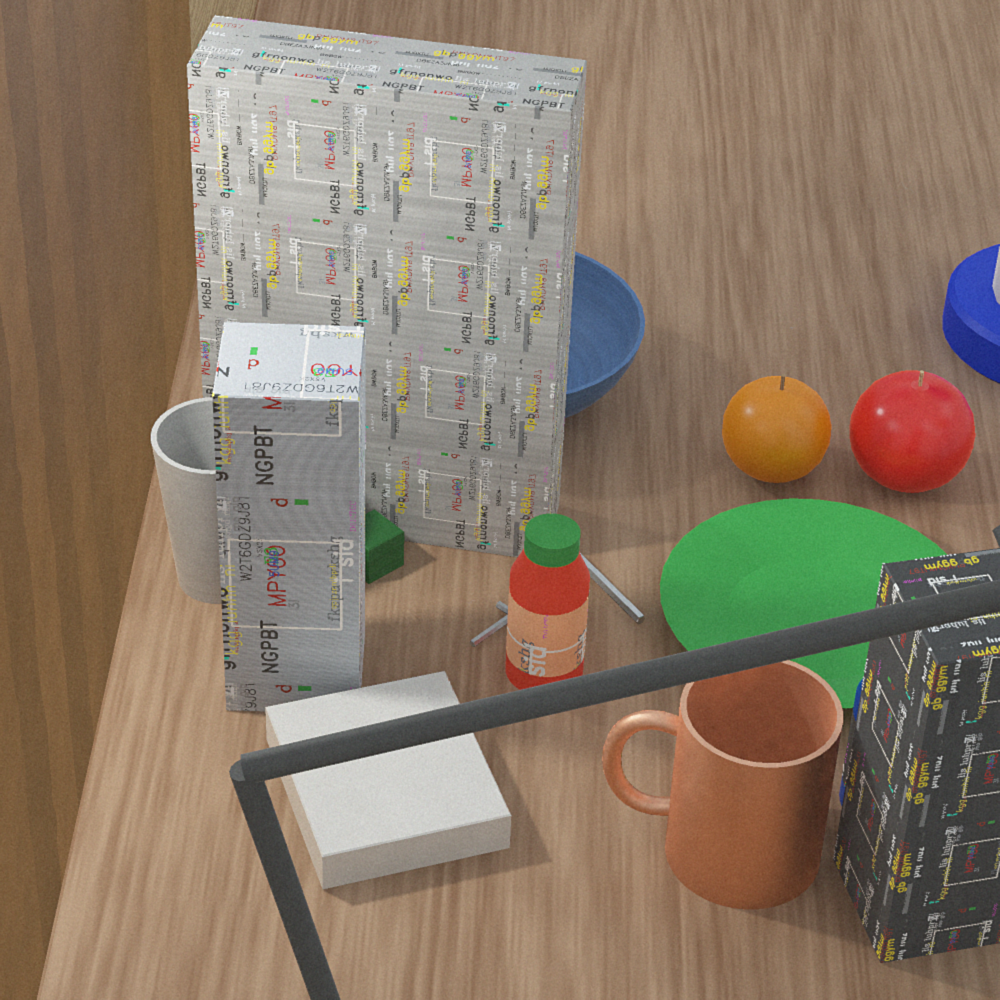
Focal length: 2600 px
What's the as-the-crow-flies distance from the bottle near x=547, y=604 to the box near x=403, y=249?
About 0.21 m

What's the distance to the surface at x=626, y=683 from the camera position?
About 0.99 m

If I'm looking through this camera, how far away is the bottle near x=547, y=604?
About 1.40 m

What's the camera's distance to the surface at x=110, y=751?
About 1.40 m

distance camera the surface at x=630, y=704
About 1.44 m

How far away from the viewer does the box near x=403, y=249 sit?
About 1.41 m

